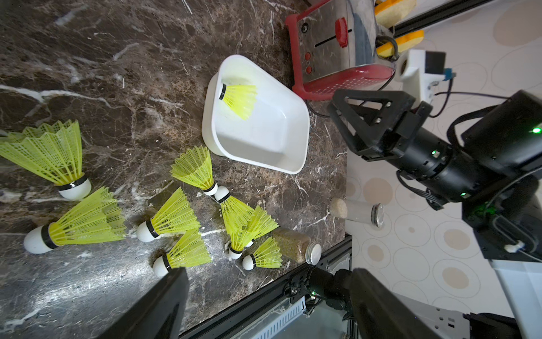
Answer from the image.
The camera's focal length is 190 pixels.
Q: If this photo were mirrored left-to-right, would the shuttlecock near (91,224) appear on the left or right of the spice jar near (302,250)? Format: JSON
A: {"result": "right"}
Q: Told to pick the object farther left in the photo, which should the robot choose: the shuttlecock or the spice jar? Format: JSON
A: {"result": "the shuttlecock"}
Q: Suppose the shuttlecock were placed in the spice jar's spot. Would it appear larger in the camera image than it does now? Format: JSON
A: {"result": "no"}
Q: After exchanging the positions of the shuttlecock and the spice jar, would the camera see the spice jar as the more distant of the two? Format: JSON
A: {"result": "no"}
